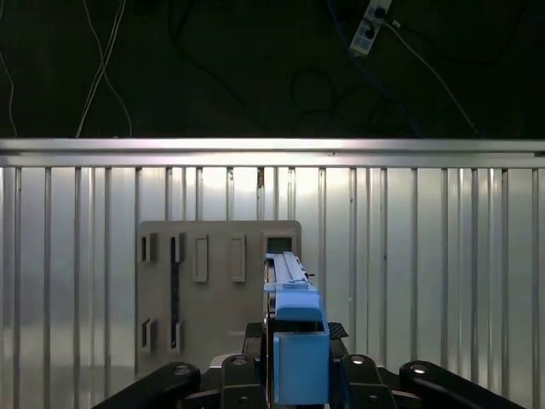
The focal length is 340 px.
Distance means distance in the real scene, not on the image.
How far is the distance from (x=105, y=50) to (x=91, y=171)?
3.557ft

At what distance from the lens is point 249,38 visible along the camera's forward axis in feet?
4.16

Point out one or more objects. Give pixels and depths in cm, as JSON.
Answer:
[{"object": "disk", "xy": [294, 298], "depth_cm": 13.3}, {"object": "fixture", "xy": [214, 290], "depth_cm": 42.6}]

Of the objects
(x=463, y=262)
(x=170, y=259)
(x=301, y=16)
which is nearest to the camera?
(x=170, y=259)

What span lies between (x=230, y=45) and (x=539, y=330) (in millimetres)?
1244

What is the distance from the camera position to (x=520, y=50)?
4.171 ft

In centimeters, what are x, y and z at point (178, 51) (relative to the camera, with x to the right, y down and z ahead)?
(-34.9, -59.5, 127.5)

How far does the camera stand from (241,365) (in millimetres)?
107

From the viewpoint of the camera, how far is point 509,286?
432 millimetres

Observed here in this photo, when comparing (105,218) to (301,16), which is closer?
(105,218)

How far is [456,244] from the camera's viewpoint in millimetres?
434

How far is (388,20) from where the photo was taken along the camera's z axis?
4.141ft

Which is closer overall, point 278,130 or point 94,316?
point 94,316

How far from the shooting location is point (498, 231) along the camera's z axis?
0.43 m

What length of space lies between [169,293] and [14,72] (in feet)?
4.47

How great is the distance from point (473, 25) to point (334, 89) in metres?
0.59

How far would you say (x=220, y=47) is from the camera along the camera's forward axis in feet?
4.17

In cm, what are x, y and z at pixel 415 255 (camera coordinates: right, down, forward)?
(18.8, 6.1, 43.5)
